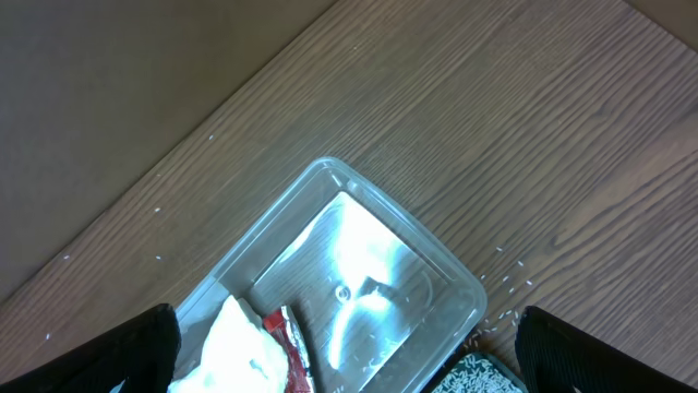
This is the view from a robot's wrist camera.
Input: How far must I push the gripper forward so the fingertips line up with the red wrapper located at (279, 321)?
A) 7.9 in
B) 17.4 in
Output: A) 7.9 in
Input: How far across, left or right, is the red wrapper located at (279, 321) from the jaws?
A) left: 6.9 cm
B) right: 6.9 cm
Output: A) left: 6.9 cm
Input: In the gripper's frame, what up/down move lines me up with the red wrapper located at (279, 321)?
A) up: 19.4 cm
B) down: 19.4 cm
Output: B) down: 19.4 cm
